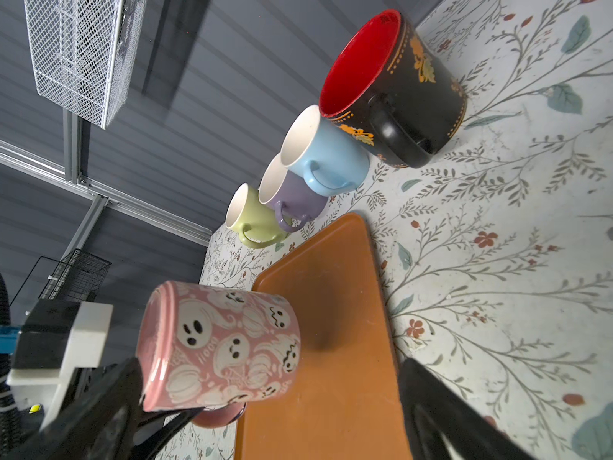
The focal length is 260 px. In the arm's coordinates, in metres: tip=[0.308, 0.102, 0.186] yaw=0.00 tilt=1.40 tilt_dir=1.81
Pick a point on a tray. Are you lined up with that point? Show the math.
Tray: pixel (336, 417)
Where the gripper would land if lowered straight down: (490, 428)
Gap right in the image ≈ -0.129 m
Gap up in the image ≈ 0.028 m
Image right, in the arm's axes = (cos(yaw), sin(yaw)) = (cos(0.00), sin(0.00)) = (1.000, 0.000)
Image up, in the arm's axes = (-sin(yaw), cos(yaw)) = (0.000, 1.000)
Move = gap right × image right + gap up × image up = -0.129 × (1.000, 0.000) + 0.028 × (0.000, 1.000) = (-0.129, 0.028) m
Goal = tip + move = (0.308, 0.102) + (-0.129, 0.028) = (0.179, 0.130) m
Length of the move = √((-0.129)² + 0.028²) = 0.132 m
Lined up (within 0.02 m)? 0.132 ≥ 0.02, so no
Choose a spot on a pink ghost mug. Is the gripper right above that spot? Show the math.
Pink ghost mug: pixel (218, 347)
Where the gripper would land if lowered straight down: (490, 428)
Gap right in the image ≈ -0.094 m
Gap up in the image ≈ 0.046 m
Image right, in the arm's axes = (cos(yaw), sin(yaw)) = (cos(0.00), sin(0.00)) = (1.000, 0.000)
Image up, in the arm's axes = (-sin(yaw), cos(yaw)) = (0.000, 1.000)
Move = gap right × image right + gap up × image up = -0.094 × (1.000, 0.000) + 0.046 × (0.000, 1.000) = (-0.094, 0.046) m
Goal = tip + move = (0.308, 0.102) + (-0.094, 0.046) = (0.214, 0.148) m
Length of the move = √((-0.094)² + 0.046²) = 0.105 m
Lined up (within 0.02 m)? 0.105 ≥ 0.02, so no
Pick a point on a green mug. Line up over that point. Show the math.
Green mug: pixel (249, 217)
Where the gripper would land if lowered straight down: (490, 428)
Gap right in the image ≈ -0.171 m
Gap up in the image ≈ 0.286 m
Image right, in the arm's axes = (cos(yaw), sin(yaw)) = (cos(0.00), sin(0.00)) = (1.000, 0.000)
Image up, in the arm's axes = (-sin(yaw), cos(yaw)) = (0.000, 1.000)
Move = gap right × image right + gap up × image up = -0.171 × (1.000, 0.000) + 0.286 × (0.000, 1.000) = (-0.171, 0.286) m
Goal = tip + move = (0.308, 0.102) + (-0.171, 0.286) = (0.137, 0.388) m
Length of the move = √((-0.171)² + 0.286²) = 0.333 m
Already lined up (within 0.02 m)? 0.333 ≥ 0.02, so no
